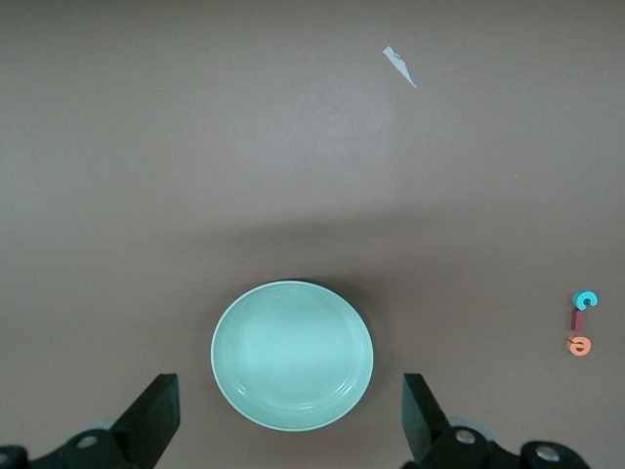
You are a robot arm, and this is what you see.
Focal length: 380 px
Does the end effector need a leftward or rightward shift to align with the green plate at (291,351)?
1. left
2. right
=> 1.
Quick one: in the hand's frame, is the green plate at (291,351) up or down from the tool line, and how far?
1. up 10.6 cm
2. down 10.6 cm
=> 2.
